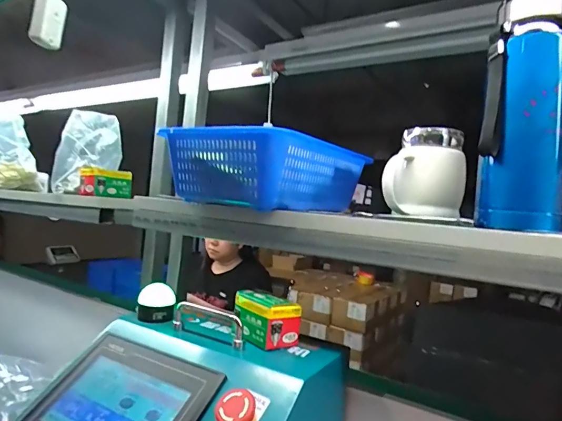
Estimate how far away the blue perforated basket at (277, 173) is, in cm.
58.5
